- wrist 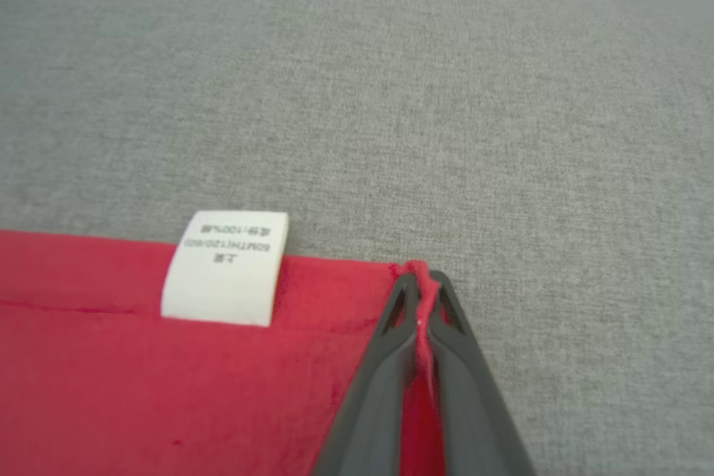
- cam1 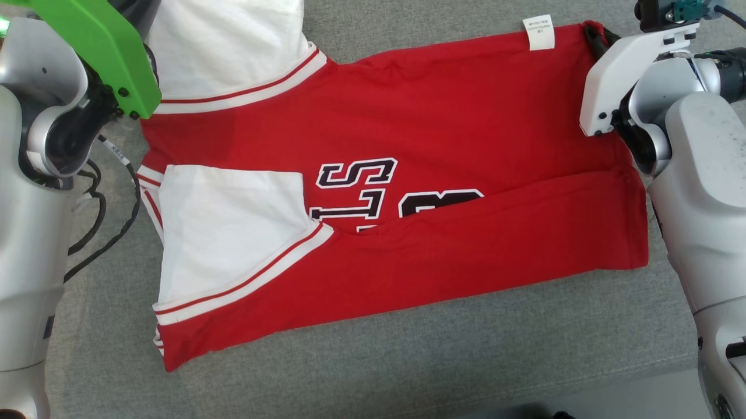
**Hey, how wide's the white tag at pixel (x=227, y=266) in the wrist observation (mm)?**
28mm

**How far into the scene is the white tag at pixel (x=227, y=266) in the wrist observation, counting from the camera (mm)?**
91mm

